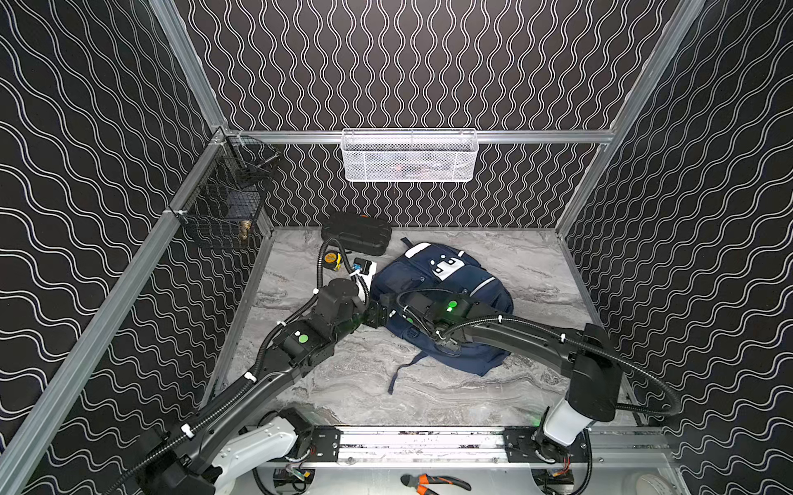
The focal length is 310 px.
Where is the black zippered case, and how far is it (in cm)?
(371, 234), 112.6 cm
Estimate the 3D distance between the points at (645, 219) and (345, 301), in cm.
82.8
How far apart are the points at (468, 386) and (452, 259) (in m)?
0.38
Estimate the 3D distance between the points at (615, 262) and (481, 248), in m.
0.42
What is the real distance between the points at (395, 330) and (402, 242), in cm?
40.8
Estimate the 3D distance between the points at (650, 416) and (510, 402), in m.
0.38
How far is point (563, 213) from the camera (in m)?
1.20
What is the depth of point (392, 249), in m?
1.16
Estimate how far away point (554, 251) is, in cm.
116.1
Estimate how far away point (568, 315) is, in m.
0.99
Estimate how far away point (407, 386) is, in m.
0.85
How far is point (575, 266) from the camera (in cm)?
117.7
